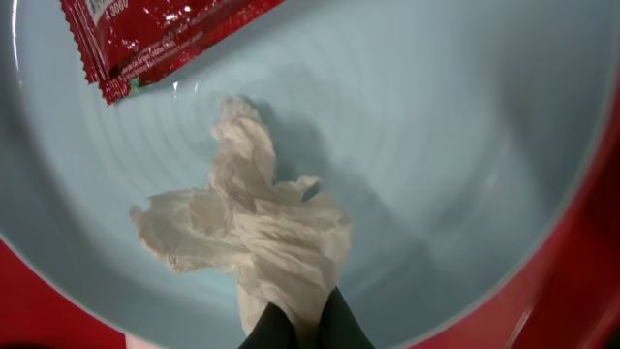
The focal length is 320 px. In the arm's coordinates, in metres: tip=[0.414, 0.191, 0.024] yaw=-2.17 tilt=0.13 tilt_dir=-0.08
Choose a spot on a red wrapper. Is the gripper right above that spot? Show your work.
Red wrapper: at (140, 37)
Going straight down, the gripper lands at: (310, 250)
Gap right in the image ≈ -0.045 m
Gap up in the image ≈ 0.071 m
Image right, in the arm's axes = (cos(yaw), sin(yaw)) = (cos(-2.17), sin(-2.17)) = (-0.564, -0.826)
Image up, in the arm's axes = (-sin(yaw), cos(yaw)) = (0.826, -0.564)
Move = gap right × image right + gap up × image up = -0.045 × (-0.564, -0.826) + 0.071 × (0.826, -0.564) = (0.084, -0.003) m
Goal = tip + move = (0.414, 0.191) + (0.084, -0.003) = (0.498, 0.188) m
Length of the move = √(0.084² + (-0.003)²) = 0.084 m
Lined up (within 0.02 m)? 0.084 ≥ 0.02, so no
